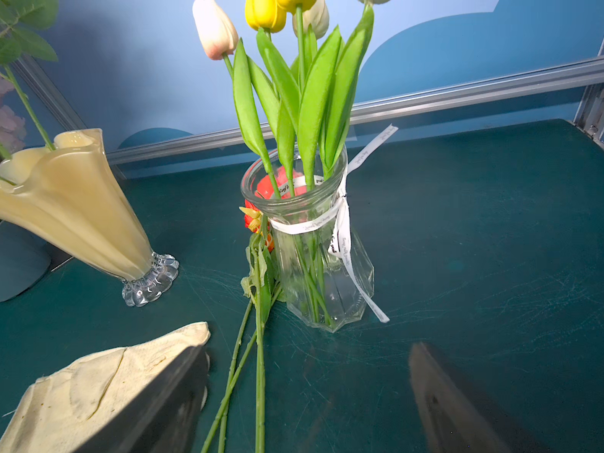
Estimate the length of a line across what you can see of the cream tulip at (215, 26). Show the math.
True size ≈ 3.2 cm
Edge pixels: (198, 33), (230, 20)
Size in pixels = √((230 - 198)² + (33 - 20)²) = 35 px
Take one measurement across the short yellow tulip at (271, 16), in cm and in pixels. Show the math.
True size ≈ 3.6 cm
Edge pixels: (245, 16), (286, 16)
Size in pixels = 286 - 245 = 41 px
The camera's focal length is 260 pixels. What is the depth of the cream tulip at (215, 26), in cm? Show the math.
Depth = focal length · true size / size in pixels = 260 · 3.2 / 35 = 23.8 cm
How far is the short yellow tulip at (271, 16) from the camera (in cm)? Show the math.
Depth = focal length · true size / size in pixels = 260 · 3.6 / 41 = 22.8 cm
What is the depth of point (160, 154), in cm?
69.0
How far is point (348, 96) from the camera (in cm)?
18.8
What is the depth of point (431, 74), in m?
0.49
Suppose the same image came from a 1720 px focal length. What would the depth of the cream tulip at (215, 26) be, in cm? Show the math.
Depth = focal length · true size / size in pixels = 1720 · 3.2 / 35 = 157.3 cm
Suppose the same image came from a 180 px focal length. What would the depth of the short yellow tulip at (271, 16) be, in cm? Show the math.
Depth = focal length · true size / size in pixels = 180 · 3.6 / 41 = 15.8 cm
